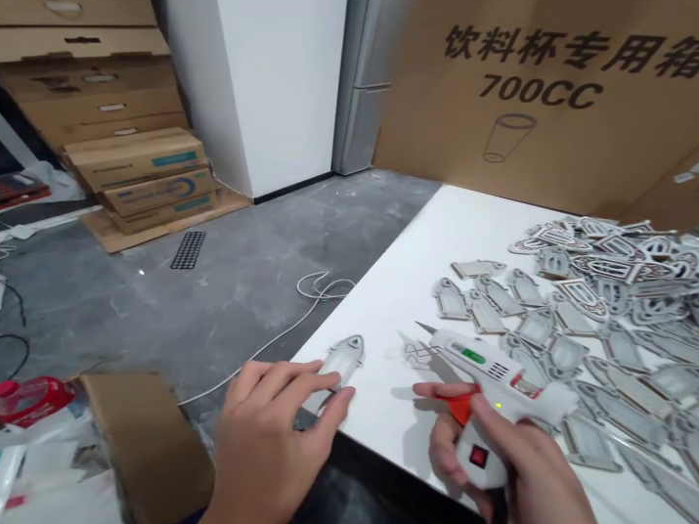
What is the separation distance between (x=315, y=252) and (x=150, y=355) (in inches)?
31.60

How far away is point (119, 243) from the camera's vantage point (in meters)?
1.332

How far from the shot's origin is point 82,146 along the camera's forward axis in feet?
3.491

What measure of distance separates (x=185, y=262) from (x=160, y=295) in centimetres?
21.1

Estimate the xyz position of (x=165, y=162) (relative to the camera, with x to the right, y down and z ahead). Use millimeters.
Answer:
(-782, -560, 1208)

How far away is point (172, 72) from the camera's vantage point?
1165 mm

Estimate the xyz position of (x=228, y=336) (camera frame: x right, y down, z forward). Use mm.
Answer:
(-430, 344, 1099)

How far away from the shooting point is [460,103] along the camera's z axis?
21.32 inches

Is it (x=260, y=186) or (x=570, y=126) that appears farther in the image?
(x=260, y=186)

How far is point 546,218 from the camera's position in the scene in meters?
0.601

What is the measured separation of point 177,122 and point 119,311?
1.134 meters

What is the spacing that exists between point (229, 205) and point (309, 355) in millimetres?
1466

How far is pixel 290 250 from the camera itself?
55.89 inches

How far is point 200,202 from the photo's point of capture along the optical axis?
1.489 m

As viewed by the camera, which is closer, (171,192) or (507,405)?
(507,405)

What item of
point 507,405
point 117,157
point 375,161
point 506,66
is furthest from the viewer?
point 117,157

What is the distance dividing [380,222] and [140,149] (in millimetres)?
1131

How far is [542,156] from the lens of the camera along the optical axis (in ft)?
1.847

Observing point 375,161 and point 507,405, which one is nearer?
point 507,405

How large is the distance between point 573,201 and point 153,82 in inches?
62.37

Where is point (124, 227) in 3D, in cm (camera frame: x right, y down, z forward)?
(-103.2, -21.0, 132.0)

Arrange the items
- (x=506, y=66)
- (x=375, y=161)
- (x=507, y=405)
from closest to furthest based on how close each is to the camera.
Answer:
(x=507, y=405) < (x=506, y=66) < (x=375, y=161)

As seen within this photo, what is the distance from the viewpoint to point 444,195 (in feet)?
2.058
